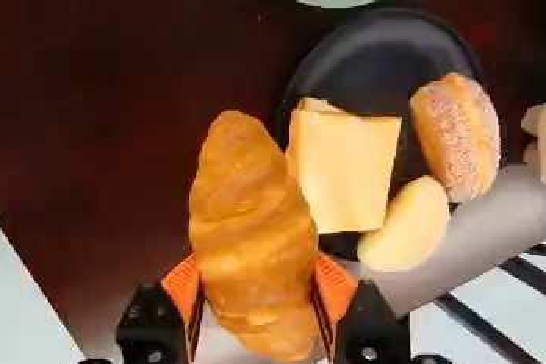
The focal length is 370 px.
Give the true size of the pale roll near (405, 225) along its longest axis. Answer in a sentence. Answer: The estimate for the length of the pale roll near (405, 225) is 4.3 in.
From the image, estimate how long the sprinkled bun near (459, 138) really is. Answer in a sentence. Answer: Taking its longest dimension, the sprinkled bun near (459, 138) measures about 4.8 in.
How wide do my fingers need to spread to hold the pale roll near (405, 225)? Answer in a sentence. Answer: A gripper closing on the pale roll near (405, 225) needs an opening of about 2.4 in.
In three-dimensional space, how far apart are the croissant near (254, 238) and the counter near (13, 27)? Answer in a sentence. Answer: Going straight from the croissant near (254, 238) to the counter near (13, 27) covers 9.5 in.
